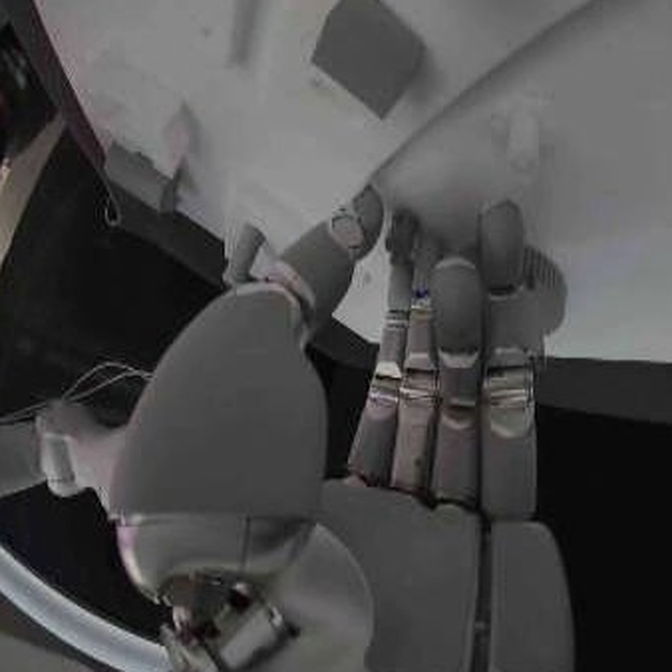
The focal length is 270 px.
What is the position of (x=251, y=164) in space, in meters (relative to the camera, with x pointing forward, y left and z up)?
(0.135, 0.048, 0.077)

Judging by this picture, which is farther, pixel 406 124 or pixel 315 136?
pixel 315 136

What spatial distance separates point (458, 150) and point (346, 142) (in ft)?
0.13

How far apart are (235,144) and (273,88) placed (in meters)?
0.05

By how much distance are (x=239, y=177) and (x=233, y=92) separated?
5.9 cm

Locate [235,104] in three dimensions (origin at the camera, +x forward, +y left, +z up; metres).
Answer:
(0.100, 0.046, 0.084)

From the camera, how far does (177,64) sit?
0.282 ft

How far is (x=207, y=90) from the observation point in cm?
9.7

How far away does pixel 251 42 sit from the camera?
7.1cm

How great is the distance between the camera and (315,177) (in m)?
0.12

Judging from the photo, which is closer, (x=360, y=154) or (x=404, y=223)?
(x=360, y=154)

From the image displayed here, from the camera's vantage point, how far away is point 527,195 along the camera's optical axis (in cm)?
7.6

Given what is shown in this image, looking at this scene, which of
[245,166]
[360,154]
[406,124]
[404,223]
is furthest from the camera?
[245,166]

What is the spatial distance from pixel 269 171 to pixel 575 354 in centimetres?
21.2

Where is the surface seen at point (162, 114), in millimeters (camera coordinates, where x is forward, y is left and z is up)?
(105, 92, 93)

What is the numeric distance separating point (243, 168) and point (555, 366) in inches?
9.97

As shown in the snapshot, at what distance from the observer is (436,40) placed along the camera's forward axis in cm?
4.7

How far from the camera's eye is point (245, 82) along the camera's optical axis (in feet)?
0.29

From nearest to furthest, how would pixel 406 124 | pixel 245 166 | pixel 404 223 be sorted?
1. pixel 406 124
2. pixel 404 223
3. pixel 245 166

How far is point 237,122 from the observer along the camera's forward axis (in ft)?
0.36

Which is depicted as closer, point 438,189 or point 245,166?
point 438,189

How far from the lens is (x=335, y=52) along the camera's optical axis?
0.147 ft

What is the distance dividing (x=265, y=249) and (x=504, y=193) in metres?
0.17
